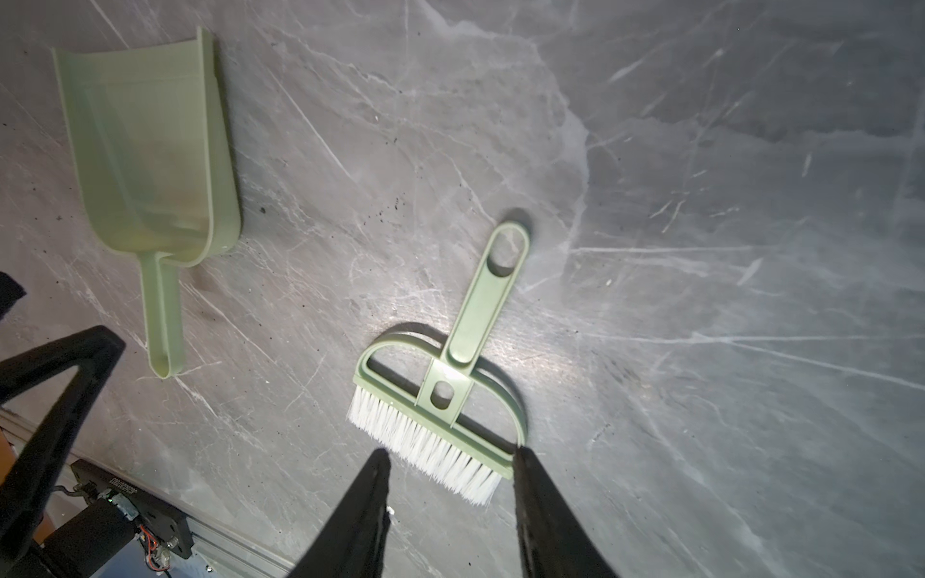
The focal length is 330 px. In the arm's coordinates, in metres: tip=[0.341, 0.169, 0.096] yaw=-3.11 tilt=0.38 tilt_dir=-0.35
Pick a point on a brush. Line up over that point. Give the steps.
Brush: pixel (451, 370)
Where the gripper would land: (502, 331)
Gap right in the picture: about -0.026 m
Gap up in the picture: about -0.021 m
Picture right, in the arm's axes = (cos(yaw), sin(yaw)) = (cos(-3.11), sin(-3.11)) = (-1.000, -0.032)
Picture up, in the arm's axes = (-sin(yaw), cos(yaw)) = (0.032, -1.000)
Move = gap right * picture right + gap up * picture up = -0.026 * (-1.000, -0.032) + (-0.021) * (0.032, -1.000) = (0.025, 0.022) m
Target = tip + move = (0.341, 0.169) + (0.025, 0.022) = (0.366, 0.191) m
Length of the move = sqrt(0.025^2 + 0.022^2) = 0.033 m
Lined up before the move (within 0.02 m)? 0.033 >= 0.02, so no
